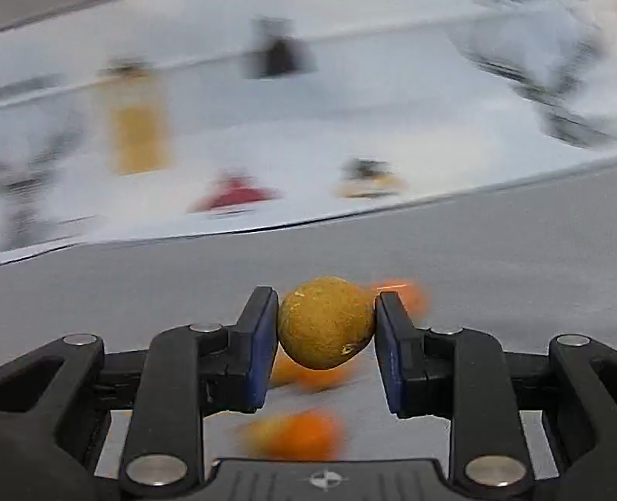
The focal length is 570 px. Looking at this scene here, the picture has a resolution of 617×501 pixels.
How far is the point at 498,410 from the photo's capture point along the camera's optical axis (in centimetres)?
7.4

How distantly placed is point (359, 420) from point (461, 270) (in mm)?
158

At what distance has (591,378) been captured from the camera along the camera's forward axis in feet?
0.260

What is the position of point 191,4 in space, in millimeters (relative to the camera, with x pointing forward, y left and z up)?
(577, 130, 264)

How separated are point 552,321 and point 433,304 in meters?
0.089

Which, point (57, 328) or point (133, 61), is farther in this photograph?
point (133, 61)

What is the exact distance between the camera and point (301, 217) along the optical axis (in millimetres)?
547

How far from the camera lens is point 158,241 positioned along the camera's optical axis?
0.552 metres

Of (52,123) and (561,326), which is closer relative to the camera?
(561,326)

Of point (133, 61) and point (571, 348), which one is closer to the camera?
point (571, 348)

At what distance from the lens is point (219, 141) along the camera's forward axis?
618 millimetres

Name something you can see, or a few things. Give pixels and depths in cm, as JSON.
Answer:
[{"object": "yellowish fruit", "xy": [325, 323], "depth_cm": 13.0}]

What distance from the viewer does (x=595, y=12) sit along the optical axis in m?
0.577

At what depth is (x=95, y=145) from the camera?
621 mm

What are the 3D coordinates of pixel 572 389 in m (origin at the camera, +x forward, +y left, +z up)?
(0.079, -0.039, -0.022)

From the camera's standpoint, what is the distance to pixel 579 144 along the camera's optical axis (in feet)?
1.820

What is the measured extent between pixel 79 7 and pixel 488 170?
0.484m

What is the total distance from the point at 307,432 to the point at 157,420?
9.84 inches
